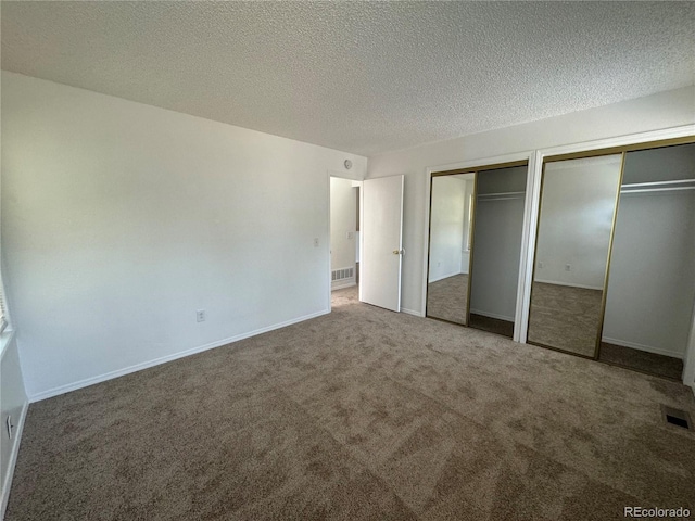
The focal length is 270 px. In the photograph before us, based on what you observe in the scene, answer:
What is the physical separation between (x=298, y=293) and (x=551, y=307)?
3058 millimetres

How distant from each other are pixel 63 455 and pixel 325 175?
11.7ft

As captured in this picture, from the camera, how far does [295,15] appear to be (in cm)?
138

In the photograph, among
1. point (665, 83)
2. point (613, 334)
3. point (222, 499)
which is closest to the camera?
point (222, 499)

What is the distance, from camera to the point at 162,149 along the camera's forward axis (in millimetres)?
2523

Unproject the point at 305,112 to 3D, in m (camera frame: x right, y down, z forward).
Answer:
(-0.40, -1.42, 2.59)

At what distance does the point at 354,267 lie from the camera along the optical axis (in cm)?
604

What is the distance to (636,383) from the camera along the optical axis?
2.32 meters

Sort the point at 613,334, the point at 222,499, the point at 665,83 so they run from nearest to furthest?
1. the point at 222,499
2. the point at 665,83
3. the point at 613,334

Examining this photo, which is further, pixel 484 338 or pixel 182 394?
pixel 484 338

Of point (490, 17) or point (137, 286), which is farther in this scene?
point (137, 286)

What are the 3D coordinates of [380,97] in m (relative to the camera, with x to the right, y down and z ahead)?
(0.28, -1.37, 2.28)

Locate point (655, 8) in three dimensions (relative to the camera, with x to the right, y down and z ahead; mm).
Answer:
(1543, -1266, 1356)

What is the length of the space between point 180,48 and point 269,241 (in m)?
2.03

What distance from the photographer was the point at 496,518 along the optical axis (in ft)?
4.17

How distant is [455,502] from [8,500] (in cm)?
224

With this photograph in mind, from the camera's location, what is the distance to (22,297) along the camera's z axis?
2041 mm

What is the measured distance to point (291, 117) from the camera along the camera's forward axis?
272 centimetres

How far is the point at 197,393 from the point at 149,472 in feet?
2.35

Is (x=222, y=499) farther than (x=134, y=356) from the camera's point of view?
No

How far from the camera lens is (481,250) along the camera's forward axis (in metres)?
3.64

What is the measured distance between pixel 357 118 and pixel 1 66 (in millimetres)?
2621

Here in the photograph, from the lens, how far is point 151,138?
2.46m
